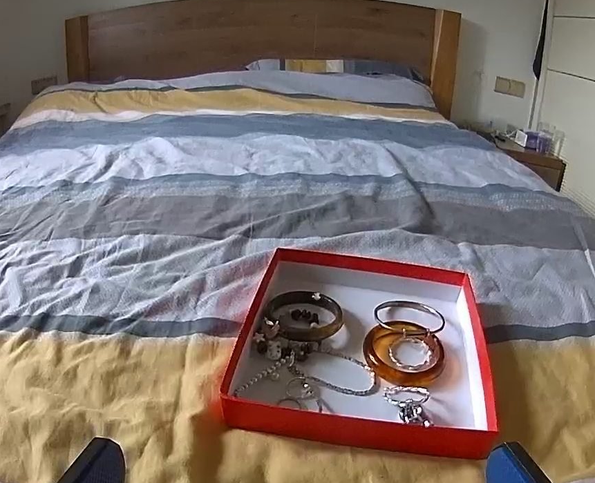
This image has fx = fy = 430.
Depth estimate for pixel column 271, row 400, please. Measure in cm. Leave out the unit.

31.7

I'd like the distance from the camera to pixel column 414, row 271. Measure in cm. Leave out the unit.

43.3

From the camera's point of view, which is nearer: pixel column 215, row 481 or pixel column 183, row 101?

pixel column 215, row 481

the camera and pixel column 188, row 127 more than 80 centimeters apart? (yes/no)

yes

